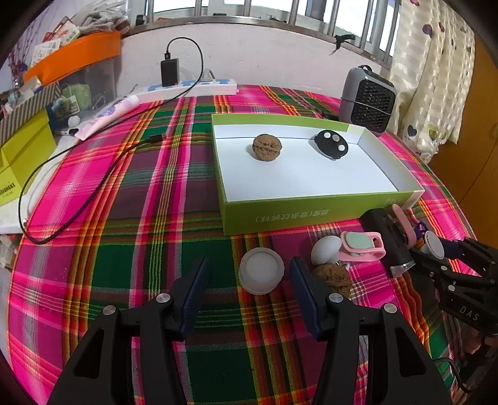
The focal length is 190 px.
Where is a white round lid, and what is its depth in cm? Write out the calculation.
Pixel: (261, 275)
Edges: (261, 247), (261, 295)
Size in the image = 295 − 247 = 48 px
Actual size ≈ 3.0 cm
Depth = focal length × actual size ÷ size in the image = 190 × 3.0 ÷ 48 = 11.9 cm
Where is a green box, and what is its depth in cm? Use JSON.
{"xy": [311, 212], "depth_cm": 13.7}
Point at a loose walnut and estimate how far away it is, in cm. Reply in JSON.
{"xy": [333, 278], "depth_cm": 10.4}
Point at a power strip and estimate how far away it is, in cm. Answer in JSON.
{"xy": [196, 90], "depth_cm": 34.2}
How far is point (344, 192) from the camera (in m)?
0.188
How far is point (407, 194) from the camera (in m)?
0.154
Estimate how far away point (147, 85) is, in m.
0.423
